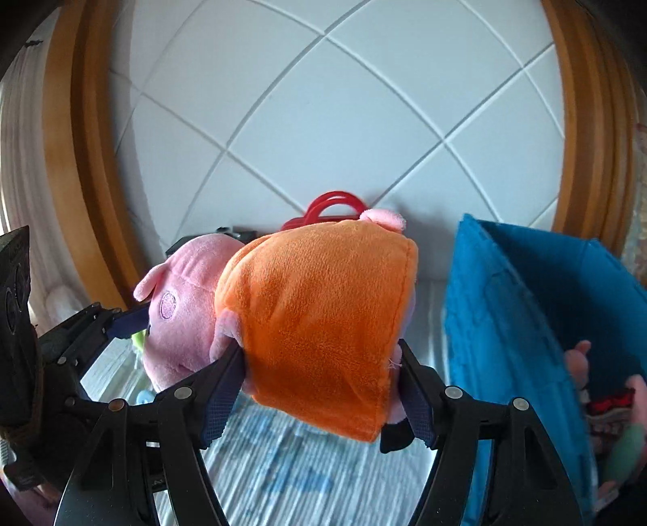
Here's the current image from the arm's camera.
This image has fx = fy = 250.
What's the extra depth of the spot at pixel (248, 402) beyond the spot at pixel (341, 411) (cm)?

34.2 centimeters.

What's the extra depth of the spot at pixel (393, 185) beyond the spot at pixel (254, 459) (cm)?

28.1 centimeters.

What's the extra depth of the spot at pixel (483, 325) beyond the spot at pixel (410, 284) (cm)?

17.0 centimeters.

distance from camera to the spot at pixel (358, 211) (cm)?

52.3 centimeters.

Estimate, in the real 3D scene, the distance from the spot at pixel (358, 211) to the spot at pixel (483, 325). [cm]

35.5 centimeters.

